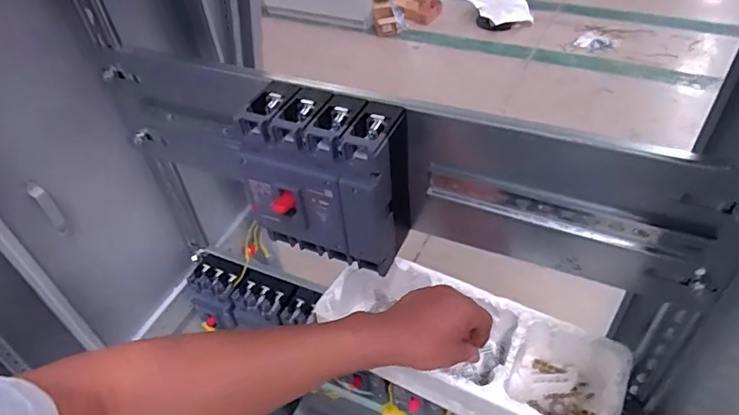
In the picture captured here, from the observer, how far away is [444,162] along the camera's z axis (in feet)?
1.603

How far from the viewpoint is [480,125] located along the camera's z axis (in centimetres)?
44.8

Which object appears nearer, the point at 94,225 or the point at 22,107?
the point at 22,107

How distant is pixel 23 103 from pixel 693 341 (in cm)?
77.7

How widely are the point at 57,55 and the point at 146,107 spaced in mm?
105

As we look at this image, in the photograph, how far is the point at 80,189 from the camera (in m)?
0.722

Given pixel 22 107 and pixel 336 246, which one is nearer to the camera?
pixel 336 246

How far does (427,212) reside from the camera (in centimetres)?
53.8

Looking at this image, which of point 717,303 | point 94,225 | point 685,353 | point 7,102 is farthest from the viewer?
point 94,225

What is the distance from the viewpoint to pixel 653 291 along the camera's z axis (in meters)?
0.485

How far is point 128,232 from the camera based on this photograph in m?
0.796

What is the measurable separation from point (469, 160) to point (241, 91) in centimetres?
23.5

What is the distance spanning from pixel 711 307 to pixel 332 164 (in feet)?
1.174

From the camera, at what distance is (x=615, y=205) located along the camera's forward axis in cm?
44.1

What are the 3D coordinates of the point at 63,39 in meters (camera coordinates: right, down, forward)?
(-0.334, -0.183, 0.571)

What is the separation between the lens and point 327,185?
1.498 ft

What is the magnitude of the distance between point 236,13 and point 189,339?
2.247 ft

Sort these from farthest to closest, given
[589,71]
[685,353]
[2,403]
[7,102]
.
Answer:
[589,71] → [7,102] → [685,353] → [2,403]

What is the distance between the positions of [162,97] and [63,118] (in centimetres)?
15.4

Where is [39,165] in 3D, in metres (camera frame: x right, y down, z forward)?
(-0.432, -0.055, 0.686)

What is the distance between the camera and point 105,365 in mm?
376

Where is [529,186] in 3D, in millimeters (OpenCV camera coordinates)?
(141, -19, 460)

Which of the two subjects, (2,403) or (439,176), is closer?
(2,403)
